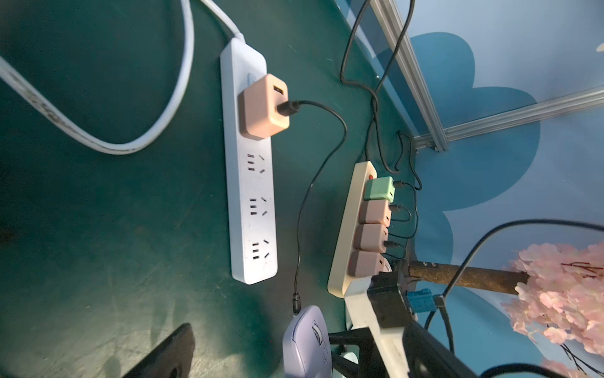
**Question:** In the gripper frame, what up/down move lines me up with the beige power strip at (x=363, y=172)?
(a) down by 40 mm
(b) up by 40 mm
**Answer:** (a) down by 40 mm

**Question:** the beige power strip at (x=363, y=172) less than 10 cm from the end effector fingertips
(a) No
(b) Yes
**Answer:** (a) No

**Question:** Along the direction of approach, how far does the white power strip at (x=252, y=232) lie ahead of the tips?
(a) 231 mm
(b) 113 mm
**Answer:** (b) 113 mm

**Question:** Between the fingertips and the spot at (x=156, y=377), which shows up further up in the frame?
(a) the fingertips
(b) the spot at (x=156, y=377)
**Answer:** (a) the fingertips

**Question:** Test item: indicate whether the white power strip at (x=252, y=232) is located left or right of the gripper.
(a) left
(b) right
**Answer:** (a) left

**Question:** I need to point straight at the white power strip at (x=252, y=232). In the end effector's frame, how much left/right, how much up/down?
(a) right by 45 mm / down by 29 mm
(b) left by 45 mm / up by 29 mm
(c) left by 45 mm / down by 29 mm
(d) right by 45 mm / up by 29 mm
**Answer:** (c) left by 45 mm / down by 29 mm

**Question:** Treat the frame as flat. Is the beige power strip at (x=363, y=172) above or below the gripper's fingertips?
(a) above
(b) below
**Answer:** (a) above

